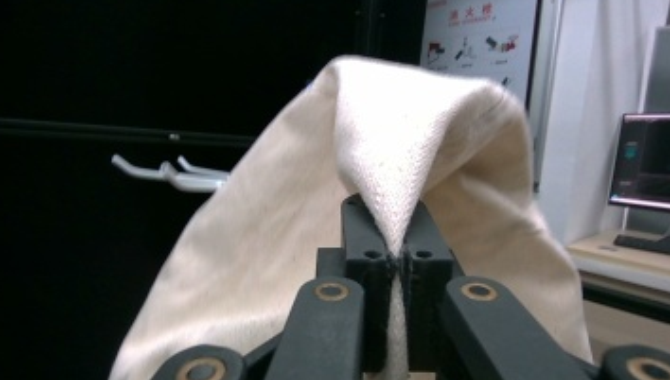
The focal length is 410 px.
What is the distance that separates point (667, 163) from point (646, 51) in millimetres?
475

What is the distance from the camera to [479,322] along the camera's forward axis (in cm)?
6.2

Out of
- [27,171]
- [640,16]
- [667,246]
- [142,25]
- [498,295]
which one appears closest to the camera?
[498,295]

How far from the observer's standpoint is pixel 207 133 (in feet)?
4.274

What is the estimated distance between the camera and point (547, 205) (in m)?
1.351

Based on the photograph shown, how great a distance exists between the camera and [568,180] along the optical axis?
1.303 m

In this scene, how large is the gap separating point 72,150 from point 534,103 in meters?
1.386

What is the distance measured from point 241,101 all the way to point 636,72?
146.2 cm

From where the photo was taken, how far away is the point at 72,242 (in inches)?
44.22

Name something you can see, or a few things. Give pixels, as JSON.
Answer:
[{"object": "hat", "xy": [398, 172]}]

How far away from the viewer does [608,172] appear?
4.895 ft

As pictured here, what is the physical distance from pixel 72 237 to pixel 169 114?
42.9 cm

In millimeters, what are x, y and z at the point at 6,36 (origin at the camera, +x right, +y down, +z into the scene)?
(-767, -358, 981)

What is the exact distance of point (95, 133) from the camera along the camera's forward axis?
3.658 feet

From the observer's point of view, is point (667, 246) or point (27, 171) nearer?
point (27, 171)

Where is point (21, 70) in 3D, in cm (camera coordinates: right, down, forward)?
(-75.2, -28.6, 100.5)

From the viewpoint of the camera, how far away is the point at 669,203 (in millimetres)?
1376

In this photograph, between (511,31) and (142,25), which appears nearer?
(142,25)
